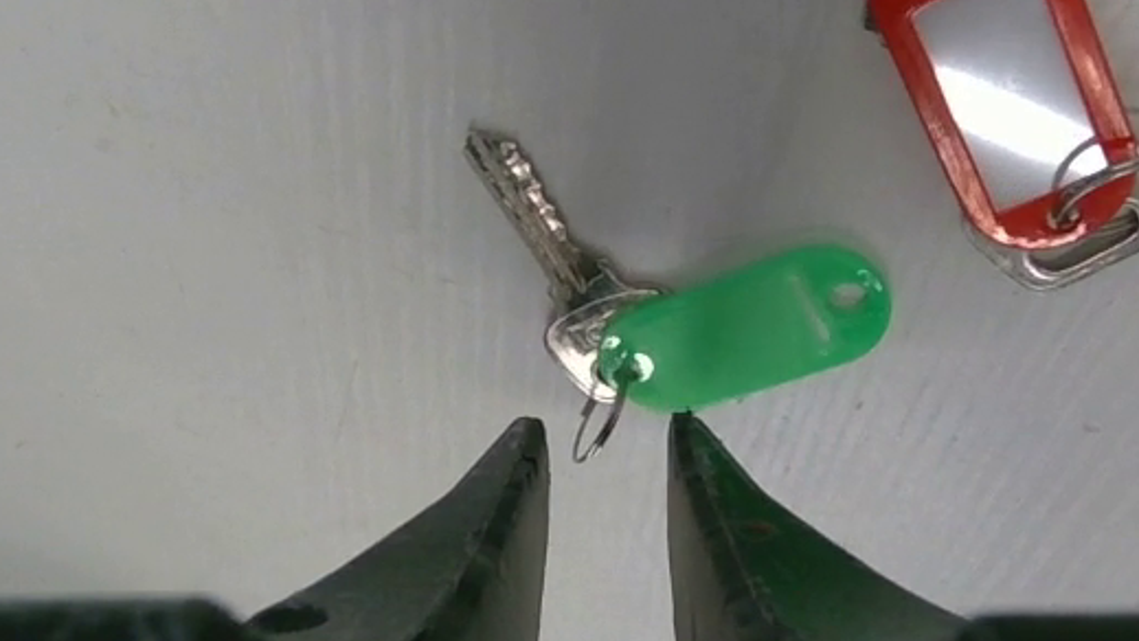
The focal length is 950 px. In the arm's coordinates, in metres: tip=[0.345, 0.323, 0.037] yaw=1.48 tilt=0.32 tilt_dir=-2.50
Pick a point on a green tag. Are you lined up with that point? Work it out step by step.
Green tag: pixel (705, 343)
Going straight down, the gripper lands at: (626, 368)
Gap right in the image ~ 0.013 m
Gap up in the image ~ 0.007 m
Image right, in the arm's axes = (cos(yaw), sin(yaw)) = (cos(1.48), sin(1.48)) = (0.091, 0.996)
Image up, in the arm's axes = (-sin(yaw), cos(yaw)) = (-0.996, 0.091)
Move = gap right * image right + gap up * image up = 0.013 * (0.091, 0.996) + 0.007 * (-0.996, 0.091) = (-0.006, 0.014) m
Target = tip + move = (0.345, 0.323) + (-0.006, 0.014) = (0.339, 0.337) m
Distance to move = sqrt((-0.006)**2 + 0.014**2) = 0.015 m
Lined up (within 0.02 m)? 0.015 < 0.02, so yes
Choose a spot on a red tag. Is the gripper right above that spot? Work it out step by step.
Red tag: pixel (977, 1)
Going straight down, the gripper lands at: (626, 368)
Gap right in the image ~ 0.043 m
Gap up in the image ~ 0.066 m
Image right, in the arm's axes = (cos(yaw), sin(yaw)) = (cos(1.48), sin(1.48)) = (0.091, 0.996)
Image up, in the arm's axes = (-sin(yaw), cos(yaw)) = (-0.996, 0.091)
Move = gap right * image right + gap up * image up = 0.043 * (0.091, 0.996) + 0.066 * (-0.996, 0.091) = (-0.062, 0.049) m
Target = tip + move = (0.345, 0.323) + (-0.062, 0.049) = (0.283, 0.372) m
Distance to move = sqrt((-0.062)**2 + 0.049**2) = 0.079 m
Lined up (within 0.02 m)? 0.079 >= 0.02, so no
